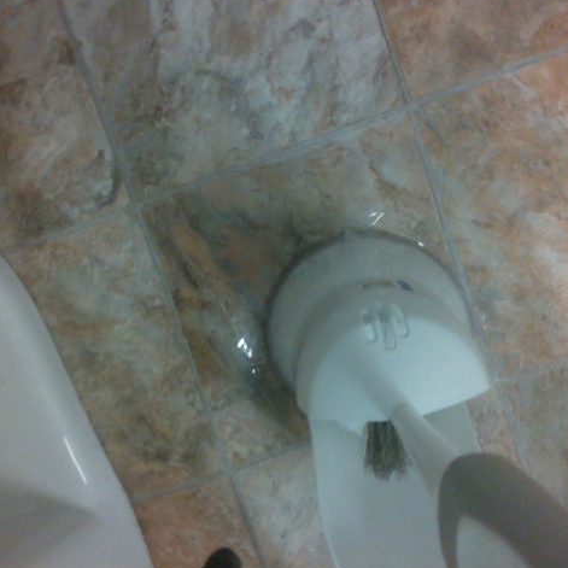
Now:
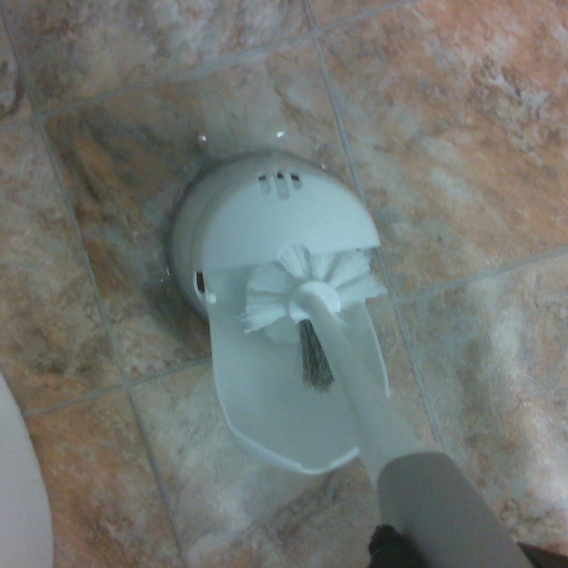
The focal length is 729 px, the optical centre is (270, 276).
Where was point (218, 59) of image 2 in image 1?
[313, 141]
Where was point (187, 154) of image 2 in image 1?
[282, 237]
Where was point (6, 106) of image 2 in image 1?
[104, 196]
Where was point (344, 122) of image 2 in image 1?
[443, 199]
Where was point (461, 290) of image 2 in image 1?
[567, 369]
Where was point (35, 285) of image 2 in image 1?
[137, 371]
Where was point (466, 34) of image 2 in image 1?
out of view
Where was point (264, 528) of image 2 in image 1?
out of view
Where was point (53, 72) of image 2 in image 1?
[148, 162]
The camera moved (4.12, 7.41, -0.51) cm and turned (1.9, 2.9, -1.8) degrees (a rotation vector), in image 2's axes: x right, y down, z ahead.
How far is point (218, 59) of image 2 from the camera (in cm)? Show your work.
Same point in image 1: (313, 141)
Lens distortion: small
Corrected for the turn = (313, 141) rotated by (-1.9, -2.9, 1.8) degrees = (280, 167)
Disparity in y = 167 - 59 = 108 px
Pixels from centre = 167 - 276 = -109 px
Depth = (focal length * move down - pixels from centre * move ahead) / disparity = (729 * 7.41 - (-109) * (-0.51)) / 108 = (5401.89 - 55.59) / 108 = 5346.3 / 108 = 49.5 cm
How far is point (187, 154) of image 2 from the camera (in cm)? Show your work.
Same point in image 1: (282, 237)
Lens distortion: small
Corrected for the turn = (282, 237) rotated by (-1.9, -2.9, 1.8) degrees = (246, 261)
Disparity in y = 261 - 154 = 107 px
Pixels from centre = 261 - 276 = -15 px
Depth = (focal length * move down - pixels from centre * move ahead) / disparity = (729 * 7.41 - (-15) * (-0.51)) / 107 = (5401.89 - 7.65) / 107 = 5394.24 / 107 = 50.4 cm
